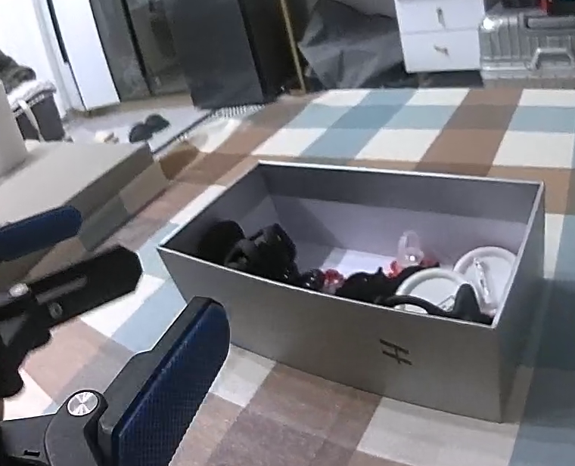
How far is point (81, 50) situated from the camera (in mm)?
2754

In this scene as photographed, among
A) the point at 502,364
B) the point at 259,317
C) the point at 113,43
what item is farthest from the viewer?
the point at 113,43

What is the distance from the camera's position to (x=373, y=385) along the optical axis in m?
0.206

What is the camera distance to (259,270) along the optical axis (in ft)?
0.825

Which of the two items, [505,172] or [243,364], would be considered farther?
[505,172]

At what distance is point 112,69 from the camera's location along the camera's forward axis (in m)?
2.711

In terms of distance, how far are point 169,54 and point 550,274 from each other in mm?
2574

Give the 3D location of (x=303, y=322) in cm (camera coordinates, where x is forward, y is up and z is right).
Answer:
(20.4, -3.9, 0.6)

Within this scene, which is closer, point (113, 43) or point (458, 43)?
point (458, 43)

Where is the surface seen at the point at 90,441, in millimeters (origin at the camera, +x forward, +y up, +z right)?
(71, -36, -37)

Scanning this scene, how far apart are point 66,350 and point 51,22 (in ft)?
10.430

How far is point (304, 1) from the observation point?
83.20 inches

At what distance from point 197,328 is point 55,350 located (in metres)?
0.265

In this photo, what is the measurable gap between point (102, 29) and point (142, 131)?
863mm

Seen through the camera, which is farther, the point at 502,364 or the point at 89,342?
the point at 89,342

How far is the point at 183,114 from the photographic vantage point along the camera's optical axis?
2337mm

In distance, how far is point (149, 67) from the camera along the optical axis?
2567 mm

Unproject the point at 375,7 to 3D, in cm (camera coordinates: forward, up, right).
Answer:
(198.7, 105.6, 37.5)

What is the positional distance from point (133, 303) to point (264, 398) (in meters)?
0.145

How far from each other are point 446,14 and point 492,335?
1592mm

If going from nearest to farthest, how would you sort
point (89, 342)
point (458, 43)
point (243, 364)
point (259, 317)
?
point (259, 317) < point (243, 364) < point (89, 342) < point (458, 43)

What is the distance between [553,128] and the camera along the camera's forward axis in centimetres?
35.9

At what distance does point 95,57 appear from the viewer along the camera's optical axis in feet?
8.901
